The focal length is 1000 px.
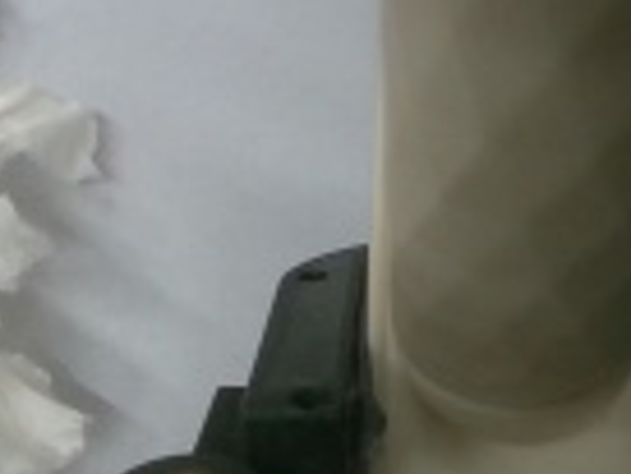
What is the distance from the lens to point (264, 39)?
0.22 meters

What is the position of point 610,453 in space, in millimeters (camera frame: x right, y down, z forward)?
(25, 18, 83)

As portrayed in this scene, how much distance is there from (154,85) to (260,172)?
0.110 feet

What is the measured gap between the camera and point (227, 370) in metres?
0.19

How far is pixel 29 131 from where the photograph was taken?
0.21 m

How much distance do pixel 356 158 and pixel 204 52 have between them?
0.145 feet

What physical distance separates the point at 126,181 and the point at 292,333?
12.4cm

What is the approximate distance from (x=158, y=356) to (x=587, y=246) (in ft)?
0.45

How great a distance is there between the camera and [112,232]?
205mm

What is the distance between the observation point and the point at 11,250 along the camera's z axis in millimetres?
178

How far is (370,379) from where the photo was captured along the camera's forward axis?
89 millimetres

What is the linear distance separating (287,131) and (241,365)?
52mm

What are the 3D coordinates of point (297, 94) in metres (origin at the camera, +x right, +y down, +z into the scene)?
(-0.003, -0.030, 0.214)

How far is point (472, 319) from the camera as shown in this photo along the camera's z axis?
0.244 feet

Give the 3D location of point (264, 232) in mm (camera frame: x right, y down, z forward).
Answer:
(-10, -1, 199)

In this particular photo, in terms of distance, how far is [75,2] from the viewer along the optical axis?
9.22 inches

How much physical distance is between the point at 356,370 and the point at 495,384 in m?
0.01

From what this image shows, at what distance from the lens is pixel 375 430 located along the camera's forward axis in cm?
8.6
